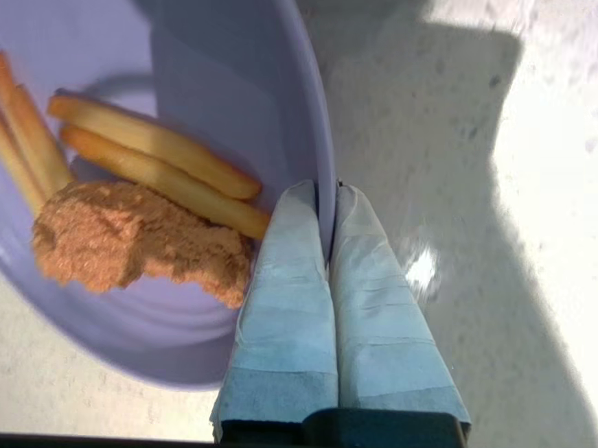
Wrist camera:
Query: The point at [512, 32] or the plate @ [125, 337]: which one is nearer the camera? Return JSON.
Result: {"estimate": "point at [512, 32]"}
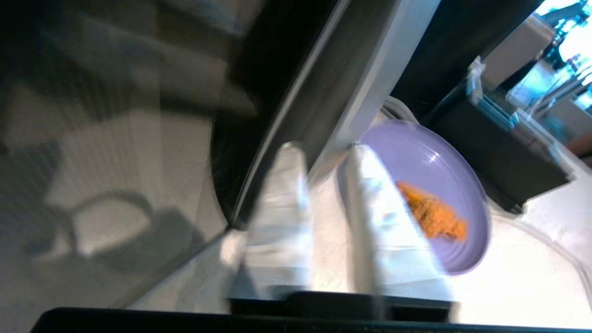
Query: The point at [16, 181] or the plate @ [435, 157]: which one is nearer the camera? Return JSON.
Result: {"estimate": "point at [16, 181]"}
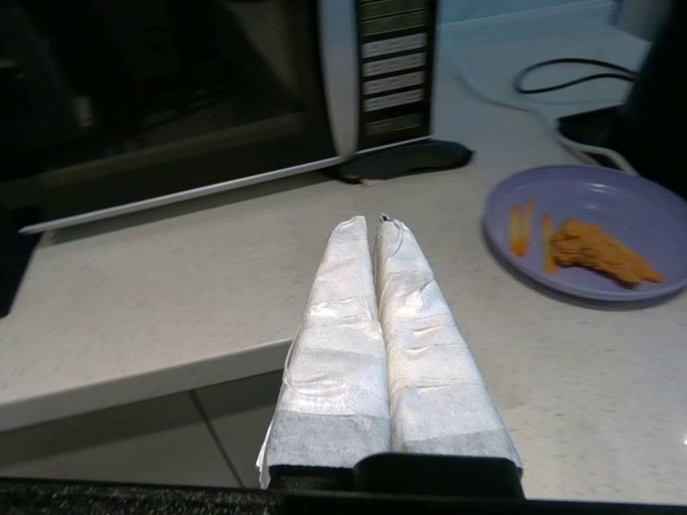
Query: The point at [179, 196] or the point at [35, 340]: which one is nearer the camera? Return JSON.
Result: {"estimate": "point at [35, 340]"}
